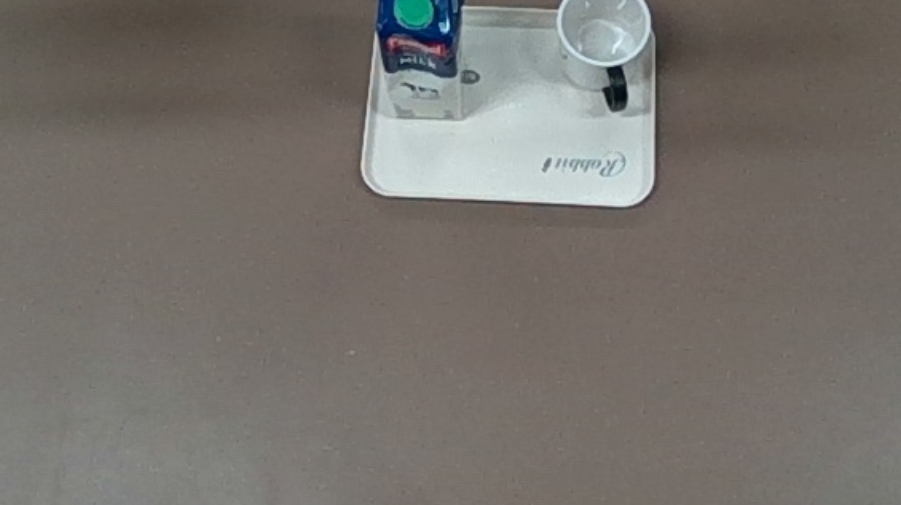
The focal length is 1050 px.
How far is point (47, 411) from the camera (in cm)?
103.2
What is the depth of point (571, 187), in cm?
109.7
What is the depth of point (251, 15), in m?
1.18
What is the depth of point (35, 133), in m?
1.14
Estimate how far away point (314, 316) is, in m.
1.06
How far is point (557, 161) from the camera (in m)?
1.10
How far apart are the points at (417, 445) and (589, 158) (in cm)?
33.7
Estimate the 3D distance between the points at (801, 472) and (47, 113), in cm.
86.0
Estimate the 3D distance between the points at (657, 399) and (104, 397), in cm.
54.2
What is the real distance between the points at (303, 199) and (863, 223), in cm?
57.9
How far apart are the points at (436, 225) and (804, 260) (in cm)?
37.7
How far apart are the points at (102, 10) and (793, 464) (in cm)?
87.5
